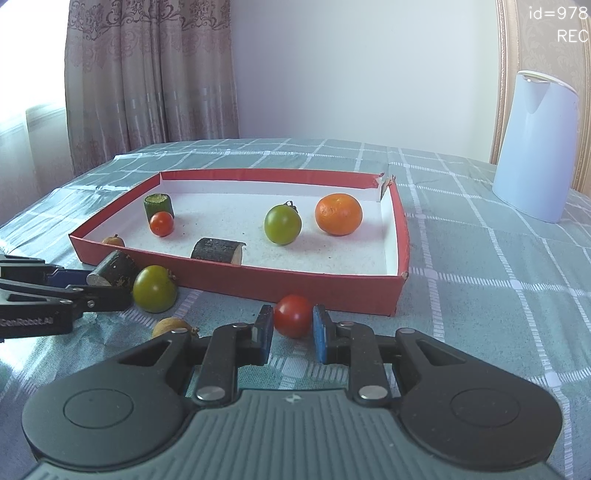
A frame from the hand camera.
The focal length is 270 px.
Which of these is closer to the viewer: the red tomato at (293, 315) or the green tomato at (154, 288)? red tomato
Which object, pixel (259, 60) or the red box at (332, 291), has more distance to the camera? pixel (259, 60)
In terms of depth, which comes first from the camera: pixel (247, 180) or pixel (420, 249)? pixel (420, 249)
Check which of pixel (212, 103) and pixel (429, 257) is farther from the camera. pixel (212, 103)
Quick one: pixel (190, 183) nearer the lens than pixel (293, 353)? no
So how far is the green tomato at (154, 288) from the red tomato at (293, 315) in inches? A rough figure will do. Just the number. 4
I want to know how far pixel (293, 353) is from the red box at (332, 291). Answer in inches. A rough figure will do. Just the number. 2
